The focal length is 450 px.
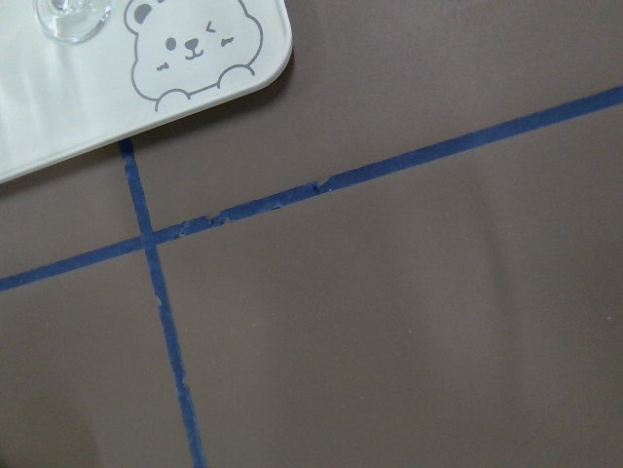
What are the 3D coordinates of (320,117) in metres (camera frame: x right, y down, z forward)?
(0.005, -0.078, 0.304)

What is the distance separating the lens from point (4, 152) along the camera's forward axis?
13.90 inches

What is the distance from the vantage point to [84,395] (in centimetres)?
33.6

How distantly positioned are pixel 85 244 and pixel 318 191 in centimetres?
18.3

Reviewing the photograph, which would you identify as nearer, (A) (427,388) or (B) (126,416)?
(A) (427,388)

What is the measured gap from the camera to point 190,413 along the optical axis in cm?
31.7

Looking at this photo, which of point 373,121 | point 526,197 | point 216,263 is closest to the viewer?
point 526,197

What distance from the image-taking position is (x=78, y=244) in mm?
340

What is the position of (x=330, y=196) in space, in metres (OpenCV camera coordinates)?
(0.012, -0.024, 0.301)

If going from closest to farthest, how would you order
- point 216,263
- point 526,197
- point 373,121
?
point 526,197 → point 373,121 → point 216,263

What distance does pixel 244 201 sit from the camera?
0.313 meters

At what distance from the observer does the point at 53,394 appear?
1.120 ft

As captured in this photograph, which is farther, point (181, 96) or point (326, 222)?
point (181, 96)

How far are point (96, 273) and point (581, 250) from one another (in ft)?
1.081

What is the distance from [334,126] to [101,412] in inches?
10.54

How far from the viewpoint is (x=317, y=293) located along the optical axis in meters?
0.301

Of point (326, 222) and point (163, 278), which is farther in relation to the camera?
point (163, 278)

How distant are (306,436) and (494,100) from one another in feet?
0.814

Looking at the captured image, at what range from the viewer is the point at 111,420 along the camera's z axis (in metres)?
0.330

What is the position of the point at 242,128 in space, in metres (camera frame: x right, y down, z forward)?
(-0.049, -0.073, 0.315)

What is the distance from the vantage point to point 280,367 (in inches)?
12.00

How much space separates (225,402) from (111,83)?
0.810 feet

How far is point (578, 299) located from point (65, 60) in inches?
15.59
